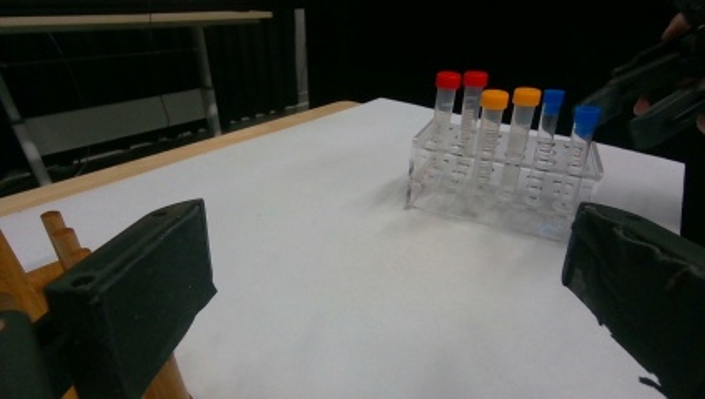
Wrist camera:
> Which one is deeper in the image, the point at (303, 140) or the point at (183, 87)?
The point at (183, 87).
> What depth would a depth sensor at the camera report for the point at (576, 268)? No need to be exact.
82mm.
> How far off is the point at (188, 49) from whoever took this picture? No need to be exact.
1918mm.
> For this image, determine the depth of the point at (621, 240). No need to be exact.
70mm.
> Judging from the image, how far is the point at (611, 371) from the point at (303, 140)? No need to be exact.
437mm.
